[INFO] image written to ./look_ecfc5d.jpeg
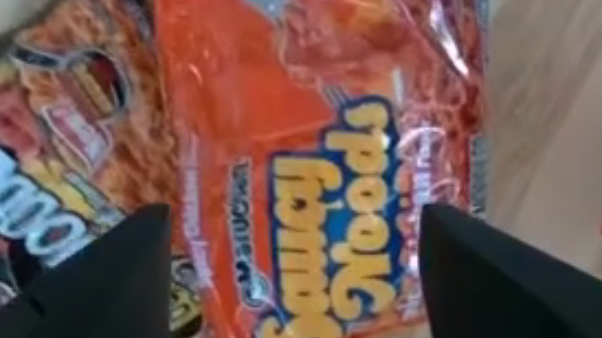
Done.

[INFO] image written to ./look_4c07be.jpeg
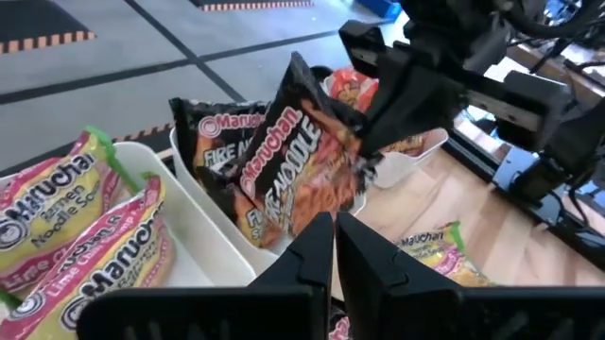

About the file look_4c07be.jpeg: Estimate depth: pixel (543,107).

6.9 in

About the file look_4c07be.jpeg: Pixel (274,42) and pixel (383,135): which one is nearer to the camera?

pixel (383,135)

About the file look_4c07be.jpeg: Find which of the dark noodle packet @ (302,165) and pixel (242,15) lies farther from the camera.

pixel (242,15)

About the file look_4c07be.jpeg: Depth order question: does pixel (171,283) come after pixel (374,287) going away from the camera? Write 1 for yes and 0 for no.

1

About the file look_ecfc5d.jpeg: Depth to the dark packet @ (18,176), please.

8.2 in

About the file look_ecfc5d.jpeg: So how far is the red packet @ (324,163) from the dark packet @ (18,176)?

3.7 in

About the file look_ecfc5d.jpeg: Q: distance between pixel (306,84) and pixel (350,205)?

1.7 in

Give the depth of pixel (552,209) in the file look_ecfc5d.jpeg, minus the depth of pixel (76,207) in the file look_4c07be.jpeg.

2.7 in

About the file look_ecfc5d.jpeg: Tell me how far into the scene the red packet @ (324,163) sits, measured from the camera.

8.9 in

